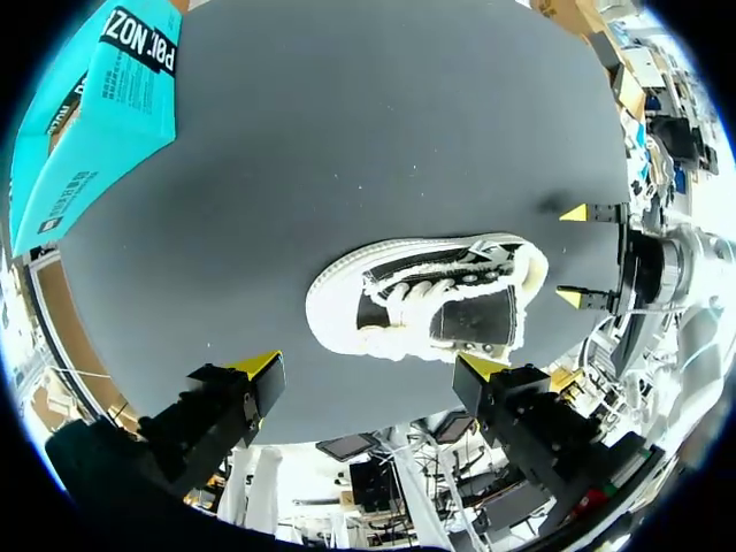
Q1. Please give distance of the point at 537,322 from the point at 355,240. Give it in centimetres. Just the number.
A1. 31.4

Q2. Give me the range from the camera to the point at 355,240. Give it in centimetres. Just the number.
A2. 23.5

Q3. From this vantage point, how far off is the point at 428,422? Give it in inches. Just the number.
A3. 40.6

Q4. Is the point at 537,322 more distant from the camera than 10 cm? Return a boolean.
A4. true

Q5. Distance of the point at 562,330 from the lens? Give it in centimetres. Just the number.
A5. 34.1

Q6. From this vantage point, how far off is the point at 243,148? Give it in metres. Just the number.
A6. 0.191

